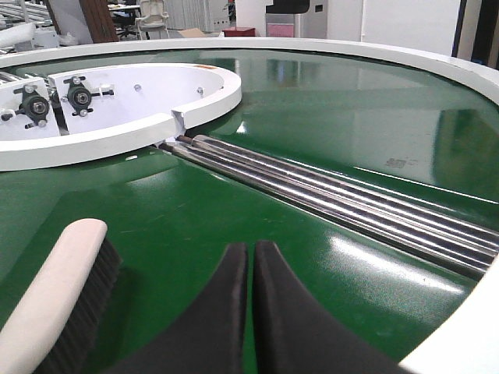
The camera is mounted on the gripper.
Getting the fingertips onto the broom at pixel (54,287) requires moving 13 cm left, 9 cm down and 12 cm forward.
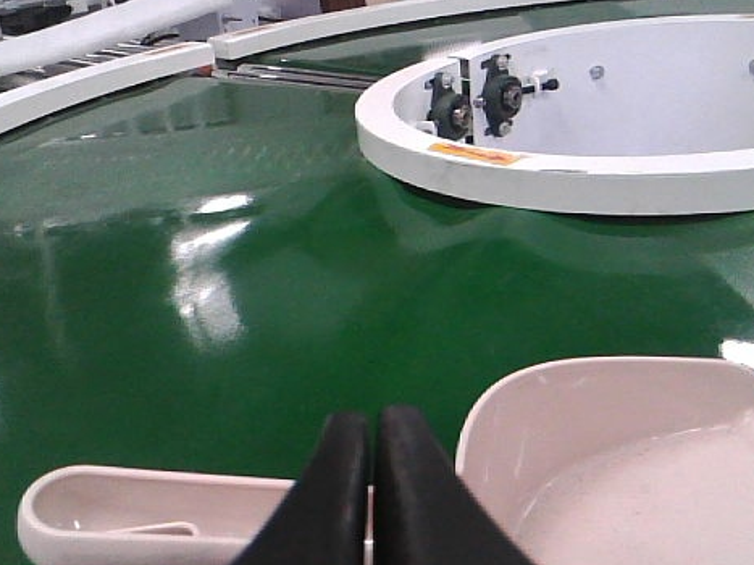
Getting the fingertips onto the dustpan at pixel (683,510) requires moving 12 cm right, 13 cm down and 15 cm forward.
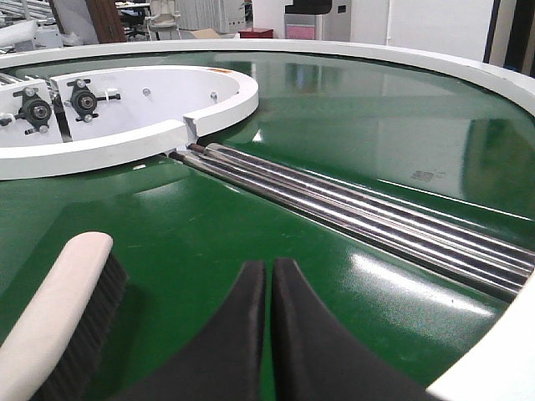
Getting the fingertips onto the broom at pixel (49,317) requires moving 13 cm left, 9 cm down and 11 cm forward.
